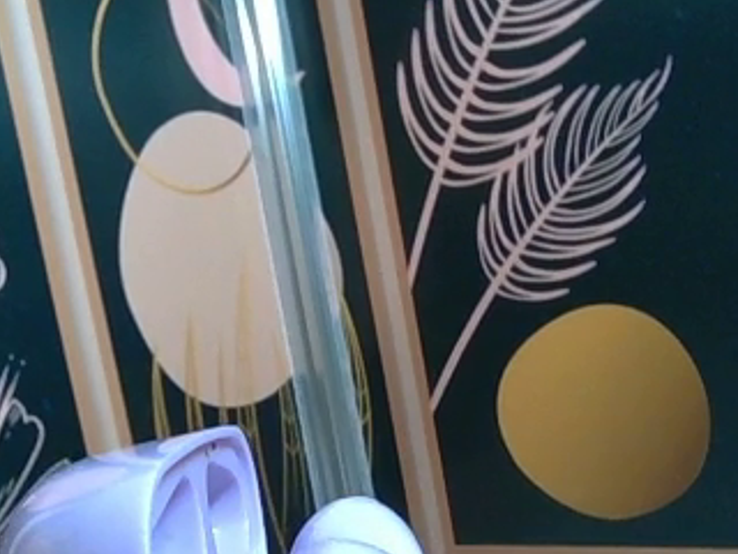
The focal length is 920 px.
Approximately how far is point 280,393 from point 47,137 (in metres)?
0.308

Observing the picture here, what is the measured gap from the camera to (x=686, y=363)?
2.312 feet

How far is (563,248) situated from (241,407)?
30.1 cm

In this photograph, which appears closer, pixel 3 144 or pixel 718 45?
pixel 3 144

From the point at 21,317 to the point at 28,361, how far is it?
0.096ft

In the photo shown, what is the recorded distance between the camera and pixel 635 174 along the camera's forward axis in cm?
70.9

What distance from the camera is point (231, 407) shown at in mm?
768

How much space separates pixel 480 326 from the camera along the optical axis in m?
0.788

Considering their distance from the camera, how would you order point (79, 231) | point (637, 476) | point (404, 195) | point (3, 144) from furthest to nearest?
point (404, 195) > point (637, 476) > point (79, 231) > point (3, 144)

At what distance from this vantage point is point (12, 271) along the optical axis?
1.981ft

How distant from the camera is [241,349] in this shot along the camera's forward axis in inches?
31.04

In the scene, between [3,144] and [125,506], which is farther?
[3,144]

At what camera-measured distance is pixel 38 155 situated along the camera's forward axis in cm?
63.7

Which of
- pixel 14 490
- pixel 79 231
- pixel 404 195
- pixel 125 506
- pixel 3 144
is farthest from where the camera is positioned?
pixel 404 195

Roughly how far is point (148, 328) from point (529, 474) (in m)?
0.344

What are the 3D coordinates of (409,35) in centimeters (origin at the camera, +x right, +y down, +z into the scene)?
(3.3, -19.9, 79.0)

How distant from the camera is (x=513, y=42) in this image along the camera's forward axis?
0.746m

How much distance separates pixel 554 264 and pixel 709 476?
0.208 meters

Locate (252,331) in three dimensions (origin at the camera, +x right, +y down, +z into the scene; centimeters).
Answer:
(-10.3, 4.9, 80.8)

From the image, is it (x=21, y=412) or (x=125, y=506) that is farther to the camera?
(x=21, y=412)

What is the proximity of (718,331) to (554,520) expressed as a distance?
0.214 meters

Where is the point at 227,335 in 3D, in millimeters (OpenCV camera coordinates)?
(-121, 51, 776)

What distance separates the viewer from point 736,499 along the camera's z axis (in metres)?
0.694
